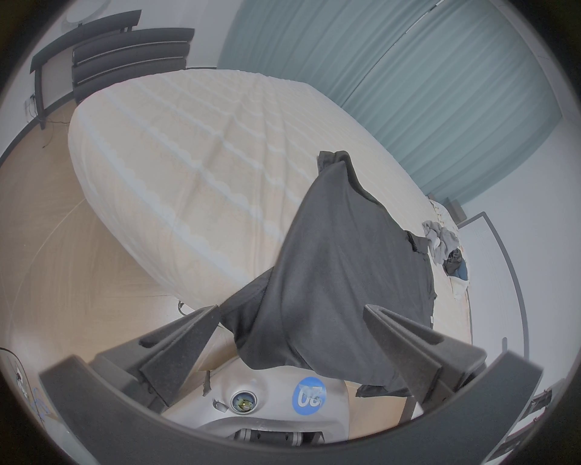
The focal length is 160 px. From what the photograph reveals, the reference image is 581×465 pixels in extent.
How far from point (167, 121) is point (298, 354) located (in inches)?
15.55

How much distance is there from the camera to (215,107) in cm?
25.3

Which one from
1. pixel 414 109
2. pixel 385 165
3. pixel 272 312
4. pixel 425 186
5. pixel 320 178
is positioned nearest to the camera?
pixel 272 312

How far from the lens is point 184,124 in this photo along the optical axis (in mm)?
199

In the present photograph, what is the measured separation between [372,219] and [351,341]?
26.1 centimetres

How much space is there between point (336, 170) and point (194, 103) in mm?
338

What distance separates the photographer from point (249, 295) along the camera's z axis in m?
0.150

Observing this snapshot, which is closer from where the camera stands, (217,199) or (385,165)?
(217,199)

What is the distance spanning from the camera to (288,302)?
0.527ft

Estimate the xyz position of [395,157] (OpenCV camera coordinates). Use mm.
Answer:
(1041, -737, 1287)

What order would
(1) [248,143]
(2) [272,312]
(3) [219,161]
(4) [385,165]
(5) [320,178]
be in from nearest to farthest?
(2) [272,312] < (3) [219,161] < (1) [248,143] < (5) [320,178] < (4) [385,165]

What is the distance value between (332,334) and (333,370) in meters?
0.059

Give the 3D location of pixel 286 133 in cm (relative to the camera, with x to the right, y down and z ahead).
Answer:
(-0.9, -23.1, 32.8)

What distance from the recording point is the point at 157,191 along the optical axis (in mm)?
146

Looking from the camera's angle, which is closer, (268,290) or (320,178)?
(268,290)

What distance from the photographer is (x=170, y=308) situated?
0.386m

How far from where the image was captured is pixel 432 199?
133.5 centimetres

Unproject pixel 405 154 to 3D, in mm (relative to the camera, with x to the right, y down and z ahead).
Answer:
(1125, -752, 1215)

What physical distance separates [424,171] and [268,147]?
5.734 ft

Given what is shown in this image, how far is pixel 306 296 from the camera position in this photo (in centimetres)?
17.4

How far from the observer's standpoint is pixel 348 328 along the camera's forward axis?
18.4 cm

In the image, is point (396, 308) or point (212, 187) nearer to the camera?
point (212, 187)

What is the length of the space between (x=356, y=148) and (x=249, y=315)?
2.160ft
